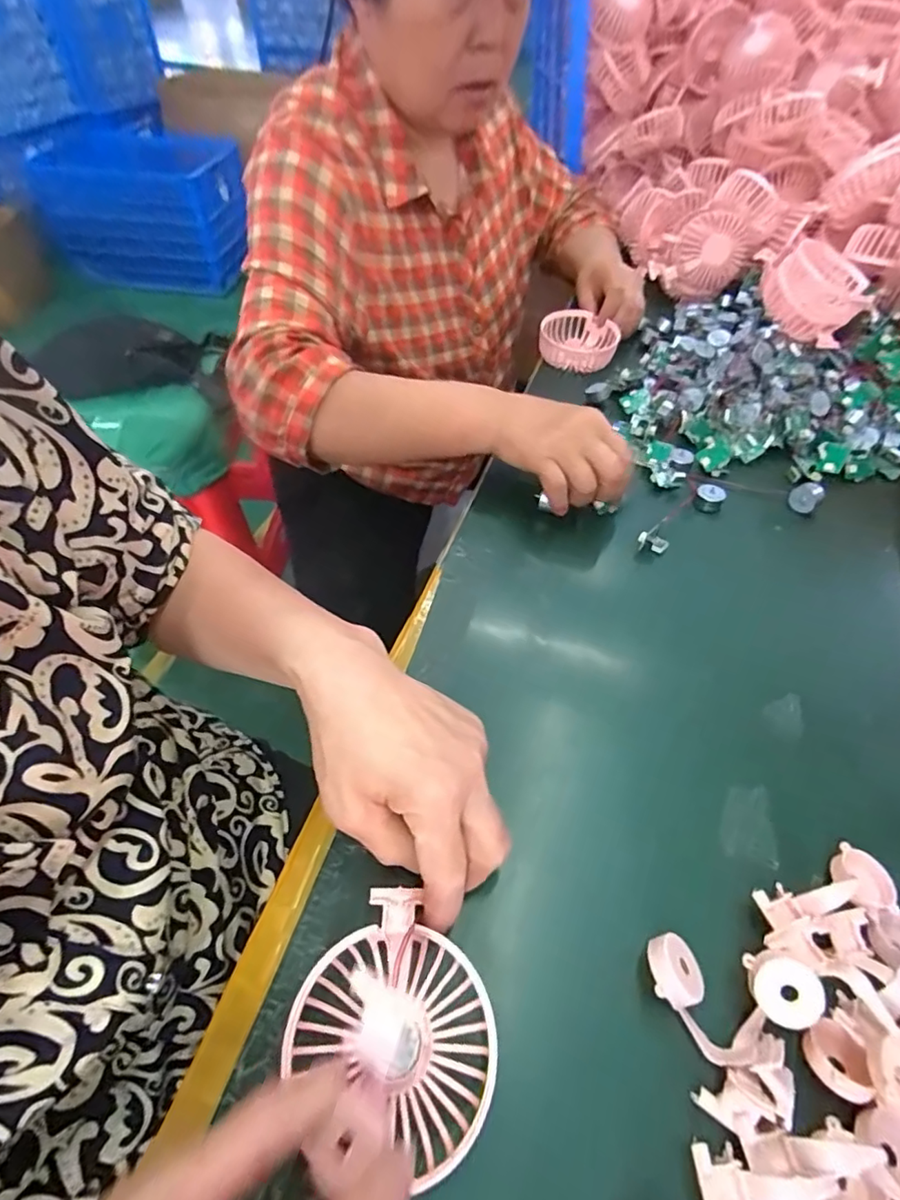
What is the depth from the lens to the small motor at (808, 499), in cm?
48.2
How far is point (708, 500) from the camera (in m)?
0.478
